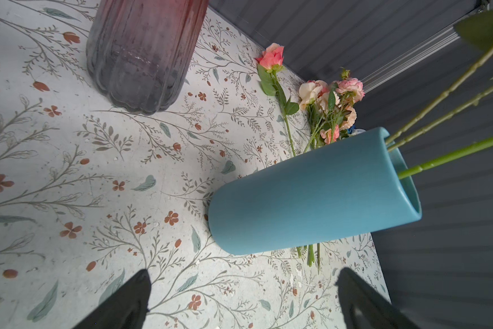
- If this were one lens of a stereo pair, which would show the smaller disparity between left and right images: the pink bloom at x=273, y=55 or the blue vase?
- The pink bloom.
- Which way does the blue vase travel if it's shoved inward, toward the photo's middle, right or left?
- Left.
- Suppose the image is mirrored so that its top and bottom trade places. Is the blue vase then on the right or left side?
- Right.
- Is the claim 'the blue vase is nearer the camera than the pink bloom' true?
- Yes.
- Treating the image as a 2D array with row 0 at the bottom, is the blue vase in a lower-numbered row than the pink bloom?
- Yes.
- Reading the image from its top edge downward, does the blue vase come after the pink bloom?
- Yes.
